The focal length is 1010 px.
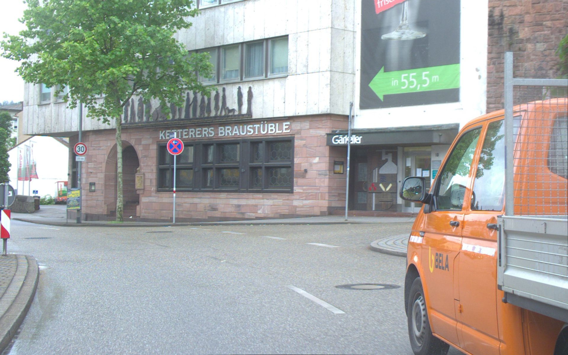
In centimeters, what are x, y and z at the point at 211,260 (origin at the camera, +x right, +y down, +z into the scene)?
(-135, 164, 1924)

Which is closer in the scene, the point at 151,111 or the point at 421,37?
the point at 421,37

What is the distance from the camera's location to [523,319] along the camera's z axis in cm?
552

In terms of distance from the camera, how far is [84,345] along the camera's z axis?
9.42m

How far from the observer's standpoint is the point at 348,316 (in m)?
11.3

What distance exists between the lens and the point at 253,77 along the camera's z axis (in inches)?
1631

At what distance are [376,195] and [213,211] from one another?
8952mm

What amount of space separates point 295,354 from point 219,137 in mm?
34721

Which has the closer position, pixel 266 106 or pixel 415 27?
pixel 415 27

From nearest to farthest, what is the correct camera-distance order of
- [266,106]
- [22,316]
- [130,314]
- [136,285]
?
[22,316] < [130,314] < [136,285] < [266,106]

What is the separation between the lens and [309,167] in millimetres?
39022

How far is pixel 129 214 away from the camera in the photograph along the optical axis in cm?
4121

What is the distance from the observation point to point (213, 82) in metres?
44.1

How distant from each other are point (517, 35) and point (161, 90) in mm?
14410

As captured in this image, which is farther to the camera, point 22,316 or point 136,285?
point 136,285

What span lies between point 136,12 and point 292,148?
314 inches

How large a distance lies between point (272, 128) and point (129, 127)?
19.1ft

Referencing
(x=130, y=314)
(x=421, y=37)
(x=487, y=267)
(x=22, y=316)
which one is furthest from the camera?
(x=421, y=37)

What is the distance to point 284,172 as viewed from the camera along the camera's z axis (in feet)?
133

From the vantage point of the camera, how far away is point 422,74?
36.1 meters

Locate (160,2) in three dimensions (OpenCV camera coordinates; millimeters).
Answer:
(-4763, -6682, 39746)

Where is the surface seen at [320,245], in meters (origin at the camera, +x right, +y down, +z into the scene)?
(0.88, 1.64, 23.28)

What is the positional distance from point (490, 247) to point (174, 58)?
3385 centimetres
